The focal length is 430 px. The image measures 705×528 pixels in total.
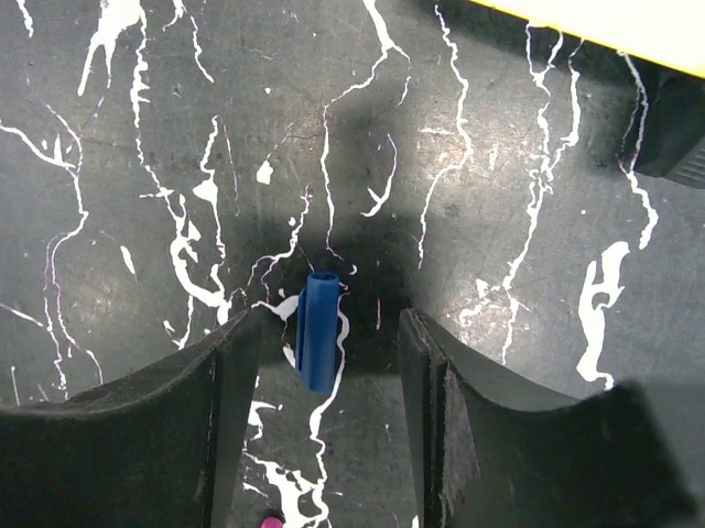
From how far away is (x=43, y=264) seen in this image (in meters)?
0.155

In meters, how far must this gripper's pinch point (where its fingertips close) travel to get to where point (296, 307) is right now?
0.014

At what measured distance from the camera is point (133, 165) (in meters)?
0.145

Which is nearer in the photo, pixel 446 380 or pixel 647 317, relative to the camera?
pixel 446 380

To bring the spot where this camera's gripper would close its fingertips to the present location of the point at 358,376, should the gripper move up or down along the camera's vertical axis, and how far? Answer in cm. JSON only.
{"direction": "down", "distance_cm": 2.4}

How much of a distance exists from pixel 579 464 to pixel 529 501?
16 mm

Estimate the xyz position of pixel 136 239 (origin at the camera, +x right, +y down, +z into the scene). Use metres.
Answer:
(-0.076, -0.010, 0.152)

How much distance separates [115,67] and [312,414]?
13.8 cm

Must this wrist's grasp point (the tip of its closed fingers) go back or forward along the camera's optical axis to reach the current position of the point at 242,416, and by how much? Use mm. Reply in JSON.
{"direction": "back", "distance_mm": 24}

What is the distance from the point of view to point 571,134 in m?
0.137

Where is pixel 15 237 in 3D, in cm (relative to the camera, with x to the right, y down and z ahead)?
(-12.0, -1.1, 15.3)

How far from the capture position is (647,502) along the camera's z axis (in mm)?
36

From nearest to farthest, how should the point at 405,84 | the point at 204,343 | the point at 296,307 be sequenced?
1. the point at 204,343
2. the point at 405,84
3. the point at 296,307

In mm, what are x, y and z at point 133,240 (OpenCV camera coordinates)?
(-77, -10, 152)

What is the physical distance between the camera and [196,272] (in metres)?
0.154

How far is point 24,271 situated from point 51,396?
2.04 inches

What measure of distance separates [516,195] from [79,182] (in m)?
0.148

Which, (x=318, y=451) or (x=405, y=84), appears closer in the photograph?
(x=405, y=84)

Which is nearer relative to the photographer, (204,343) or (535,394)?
(535,394)

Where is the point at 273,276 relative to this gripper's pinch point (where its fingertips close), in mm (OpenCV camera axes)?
(-20, -14, 4)

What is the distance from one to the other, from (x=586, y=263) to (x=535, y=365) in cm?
4.1

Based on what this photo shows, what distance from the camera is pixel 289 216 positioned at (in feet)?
0.484

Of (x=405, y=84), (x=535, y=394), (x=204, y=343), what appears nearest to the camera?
(x=535, y=394)

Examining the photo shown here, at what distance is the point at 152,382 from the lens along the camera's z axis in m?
0.082

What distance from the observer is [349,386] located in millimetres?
164

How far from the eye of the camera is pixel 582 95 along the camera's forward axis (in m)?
0.134

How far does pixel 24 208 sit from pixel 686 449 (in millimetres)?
186
